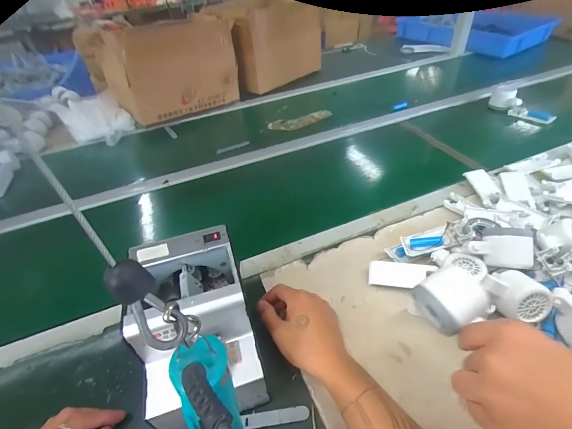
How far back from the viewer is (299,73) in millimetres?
1226

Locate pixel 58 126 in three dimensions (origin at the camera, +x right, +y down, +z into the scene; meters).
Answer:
(-0.771, -0.298, 1.065)

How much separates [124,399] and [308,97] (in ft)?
3.179

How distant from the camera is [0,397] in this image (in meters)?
0.395

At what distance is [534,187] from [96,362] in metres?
0.800

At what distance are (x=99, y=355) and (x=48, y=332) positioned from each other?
11.0cm

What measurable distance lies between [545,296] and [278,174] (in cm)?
75.7

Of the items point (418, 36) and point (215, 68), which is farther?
point (418, 36)

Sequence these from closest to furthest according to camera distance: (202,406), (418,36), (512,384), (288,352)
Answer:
(202,406) → (512,384) → (288,352) → (418,36)

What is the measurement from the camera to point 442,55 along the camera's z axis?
1316mm

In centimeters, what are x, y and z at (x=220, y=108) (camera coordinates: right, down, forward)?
(-23.1, -37.4, 110.5)

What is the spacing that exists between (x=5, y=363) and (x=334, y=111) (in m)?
1.074

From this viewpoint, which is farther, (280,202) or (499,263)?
(280,202)

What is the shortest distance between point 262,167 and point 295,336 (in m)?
0.666

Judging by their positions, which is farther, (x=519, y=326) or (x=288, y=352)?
(x=288, y=352)

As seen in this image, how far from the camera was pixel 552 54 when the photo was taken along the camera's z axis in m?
1.387

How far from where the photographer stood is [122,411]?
375mm

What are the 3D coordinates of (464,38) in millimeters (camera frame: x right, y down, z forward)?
(733, -722, 1287)

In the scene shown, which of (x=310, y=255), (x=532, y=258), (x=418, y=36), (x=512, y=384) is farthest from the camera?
(x=418, y=36)

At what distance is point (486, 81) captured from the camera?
4.500 feet

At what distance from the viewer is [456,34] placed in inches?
50.81

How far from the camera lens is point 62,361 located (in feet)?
1.378

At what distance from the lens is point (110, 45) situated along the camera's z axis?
0.903m
